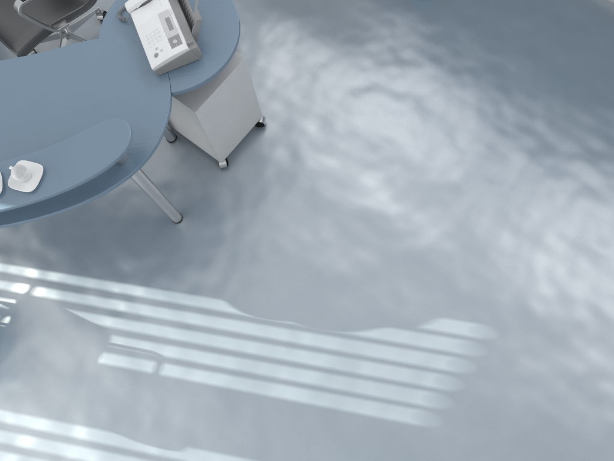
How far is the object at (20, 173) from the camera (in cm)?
195.9
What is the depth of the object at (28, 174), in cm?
198.0
